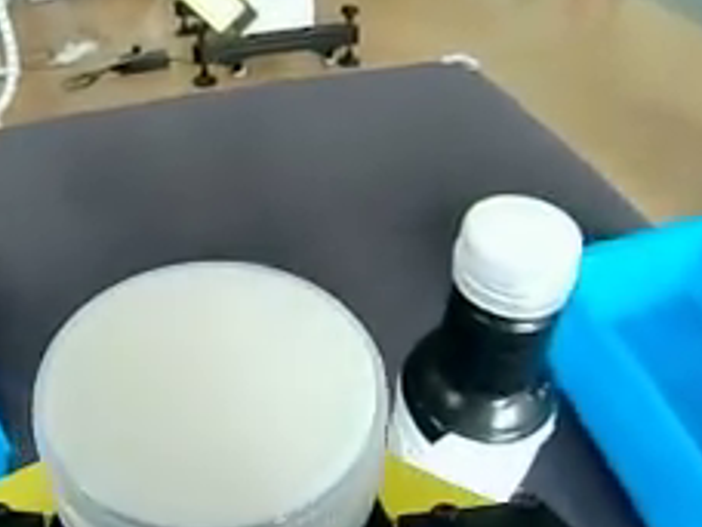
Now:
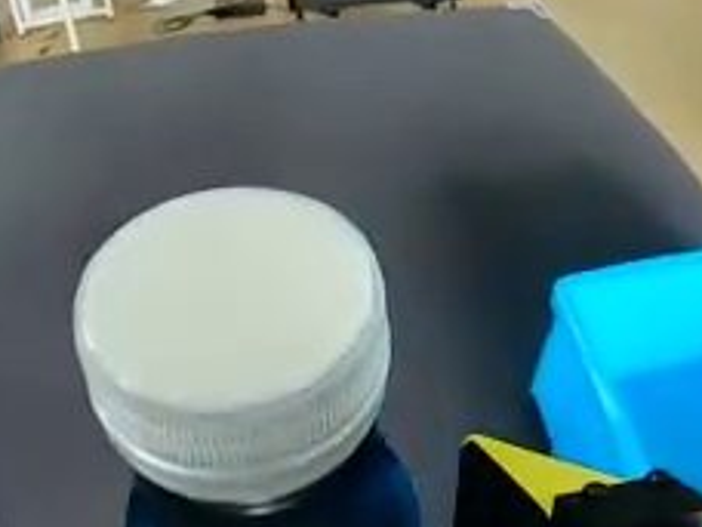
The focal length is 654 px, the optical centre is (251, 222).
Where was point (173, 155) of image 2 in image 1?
[207, 203]
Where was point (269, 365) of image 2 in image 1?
[559, 264]
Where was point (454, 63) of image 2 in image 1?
[412, 116]
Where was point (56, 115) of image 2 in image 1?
[84, 172]
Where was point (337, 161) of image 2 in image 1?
[344, 201]
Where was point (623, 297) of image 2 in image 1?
[590, 274]
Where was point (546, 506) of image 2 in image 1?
on the gripper
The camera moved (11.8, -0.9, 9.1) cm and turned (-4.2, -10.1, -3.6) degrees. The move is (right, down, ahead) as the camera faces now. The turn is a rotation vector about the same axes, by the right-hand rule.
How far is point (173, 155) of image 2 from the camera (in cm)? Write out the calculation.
In image 1: (207, 203)
Lens distortion: small
With the camera's turn undone = (207, 203) rotated by (4.2, 10.1, 3.6) degrees = (326, 155)
Shift in x = 326 − 173 = 153 px
Pixels from centre = 326 − 251 = 75 px
Depth = (focal length × move right − pixels from centre × move ahead) / shift = (654 × 11.8 − 75 × 9.1) / 153 = (7717.2 − 682.5) / 153 = 7034.7 / 153 = 46.0 cm
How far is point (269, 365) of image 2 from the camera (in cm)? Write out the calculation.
In image 1: (559, 264)
Lens distortion: too large to triangulate
Depth ≈ 6.9 cm
